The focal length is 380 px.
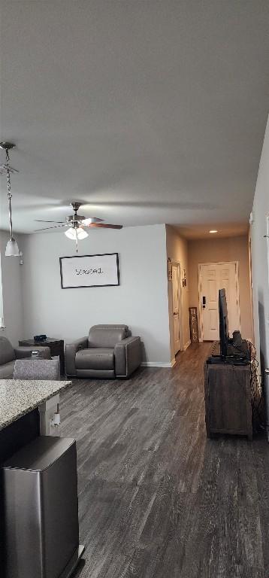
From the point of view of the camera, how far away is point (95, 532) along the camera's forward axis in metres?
2.32

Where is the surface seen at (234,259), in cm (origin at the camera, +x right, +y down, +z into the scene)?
(249, -74, 956)

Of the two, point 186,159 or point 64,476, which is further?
point 186,159

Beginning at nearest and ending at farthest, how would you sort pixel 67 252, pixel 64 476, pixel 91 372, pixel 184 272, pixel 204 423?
1. pixel 64 476
2. pixel 204 423
3. pixel 91 372
4. pixel 67 252
5. pixel 184 272

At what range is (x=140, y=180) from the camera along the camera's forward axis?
395 centimetres

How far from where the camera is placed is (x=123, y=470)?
3104mm

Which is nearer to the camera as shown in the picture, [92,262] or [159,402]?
[159,402]

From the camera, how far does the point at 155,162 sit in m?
3.44

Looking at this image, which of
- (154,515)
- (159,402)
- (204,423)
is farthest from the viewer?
(159,402)

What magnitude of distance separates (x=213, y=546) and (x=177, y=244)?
21.4 feet

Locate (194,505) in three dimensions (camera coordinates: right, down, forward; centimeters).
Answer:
(40, 144, 256)

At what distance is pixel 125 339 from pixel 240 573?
486cm

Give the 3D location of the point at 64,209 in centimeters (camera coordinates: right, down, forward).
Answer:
(-95, -107, 521)

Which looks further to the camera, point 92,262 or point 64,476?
point 92,262

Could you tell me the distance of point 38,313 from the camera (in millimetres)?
7672

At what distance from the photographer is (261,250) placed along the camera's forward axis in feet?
12.7

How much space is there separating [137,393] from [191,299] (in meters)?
4.98

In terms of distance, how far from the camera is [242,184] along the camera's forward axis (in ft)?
14.2

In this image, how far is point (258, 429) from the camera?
3.79 m

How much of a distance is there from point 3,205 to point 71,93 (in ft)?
9.37

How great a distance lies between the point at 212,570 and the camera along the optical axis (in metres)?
1.95

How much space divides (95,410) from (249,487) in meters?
2.30

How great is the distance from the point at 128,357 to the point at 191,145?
3863 mm
